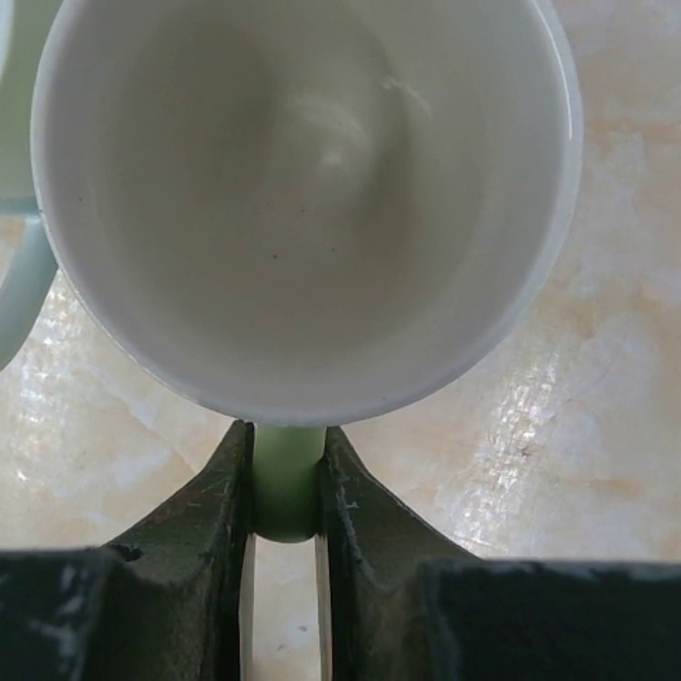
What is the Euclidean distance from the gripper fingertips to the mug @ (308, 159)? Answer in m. 0.063
